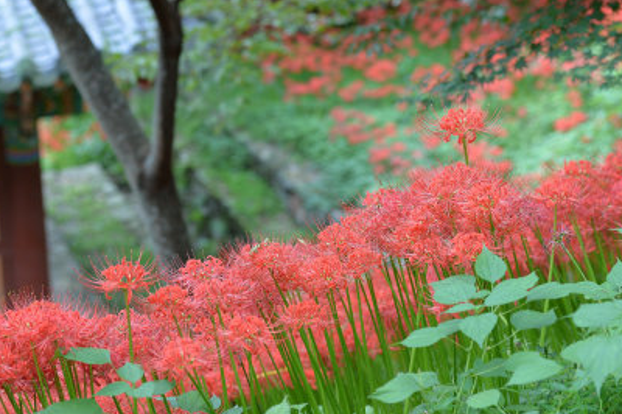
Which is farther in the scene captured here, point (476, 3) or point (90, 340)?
point (476, 3)

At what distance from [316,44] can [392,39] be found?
1145 centimetres

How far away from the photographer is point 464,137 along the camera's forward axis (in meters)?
2.44

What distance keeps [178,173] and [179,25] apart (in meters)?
7.28

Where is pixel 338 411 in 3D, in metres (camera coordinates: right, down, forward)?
(0.07, 0.55, 2.35)

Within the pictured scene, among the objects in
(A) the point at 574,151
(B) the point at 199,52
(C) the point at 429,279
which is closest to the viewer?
(C) the point at 429,279

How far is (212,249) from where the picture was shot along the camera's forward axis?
11339 millimetres

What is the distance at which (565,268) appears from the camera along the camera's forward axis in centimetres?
296

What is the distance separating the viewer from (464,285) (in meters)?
2.07

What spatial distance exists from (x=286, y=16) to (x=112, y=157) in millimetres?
7876

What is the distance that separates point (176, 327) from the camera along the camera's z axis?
2289 millimetres

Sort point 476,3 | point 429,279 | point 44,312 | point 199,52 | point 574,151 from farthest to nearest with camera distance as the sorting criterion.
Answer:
point 574,151
point 199,52
point 476,3
point 429,279
point 44,312

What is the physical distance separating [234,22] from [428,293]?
4.67m

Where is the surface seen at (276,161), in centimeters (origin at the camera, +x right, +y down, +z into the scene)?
(-52, -68, 1286)

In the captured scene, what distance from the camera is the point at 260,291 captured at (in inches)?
92.2

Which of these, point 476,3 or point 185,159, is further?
point 185,159

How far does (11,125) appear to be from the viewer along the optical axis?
706cm

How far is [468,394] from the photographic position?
2.32 metres

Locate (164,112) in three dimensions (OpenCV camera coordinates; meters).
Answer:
(-0.89, -0.57, 5.20)

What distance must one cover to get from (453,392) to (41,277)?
553cm

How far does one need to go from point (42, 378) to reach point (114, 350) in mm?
197

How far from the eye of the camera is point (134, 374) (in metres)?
1.98
